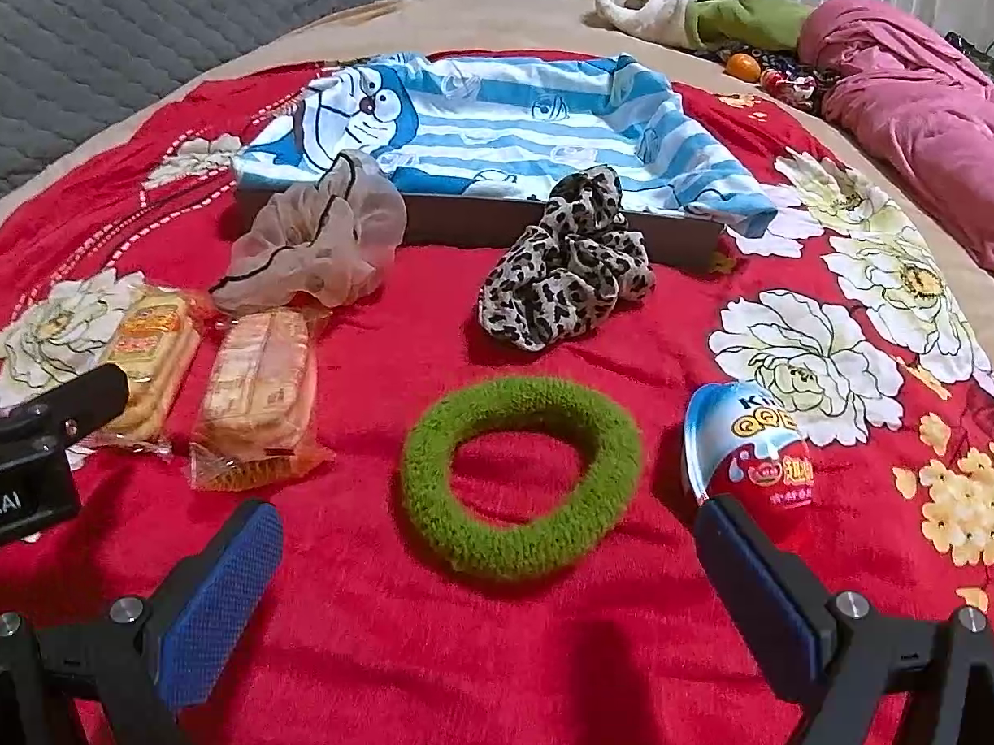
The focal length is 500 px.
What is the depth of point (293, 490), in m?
0.164
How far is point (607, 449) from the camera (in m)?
0.154
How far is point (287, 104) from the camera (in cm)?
44.6
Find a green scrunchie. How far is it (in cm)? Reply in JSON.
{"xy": [576, 413], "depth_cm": 17.2}
